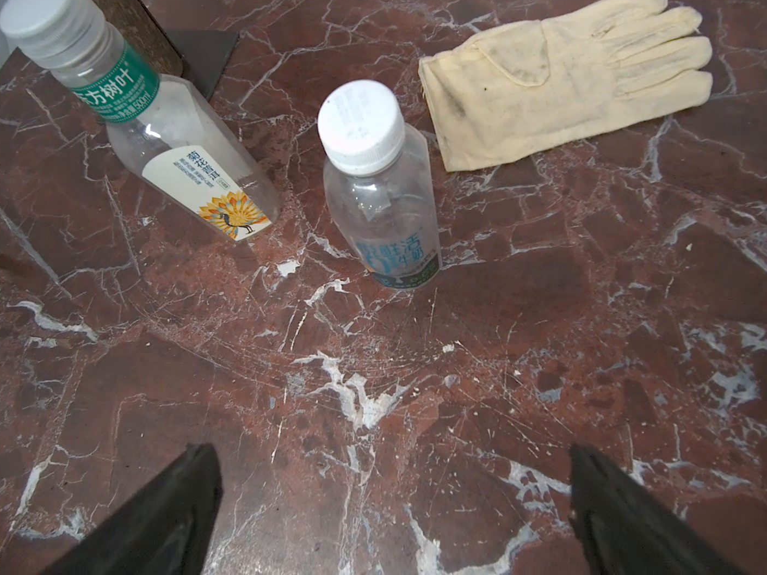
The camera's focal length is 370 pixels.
Query: Do the fingers need to come up or go down in the wrist cam's view to aim at the blue bottle at [382, 204]?
Result: Up from the camera's view.
Query: Question for the scene: gripper goes 8 in ahead in its facing direction — is the blue bottle at [382, 204] still beyond it? (Y/N)
Result: N
Query: How far should the hand move laterally to line up with the blue bottle at [382, 204]? Measure in inches.
Result: 0.2 in left, roughly.
